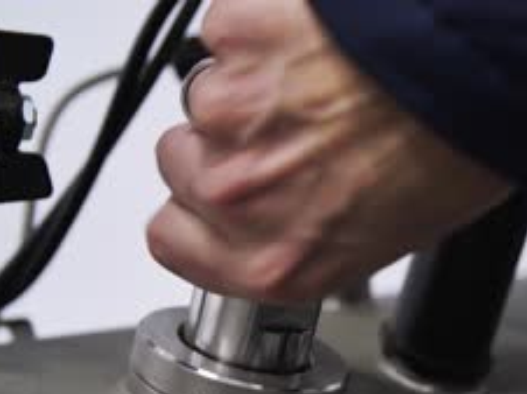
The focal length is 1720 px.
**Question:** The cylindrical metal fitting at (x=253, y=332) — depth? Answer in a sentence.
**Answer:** Looking through the camera, the cylindrical metal fitting at (x=253, y=332) is about 0.485 m away.

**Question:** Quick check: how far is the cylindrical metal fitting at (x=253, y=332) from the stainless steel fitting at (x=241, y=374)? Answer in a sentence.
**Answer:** As the crow flies, the cylindrical metal fitting at (x=253, y=332) to the stainless steel fitting at (x=241, y=374) is 0.013 m.

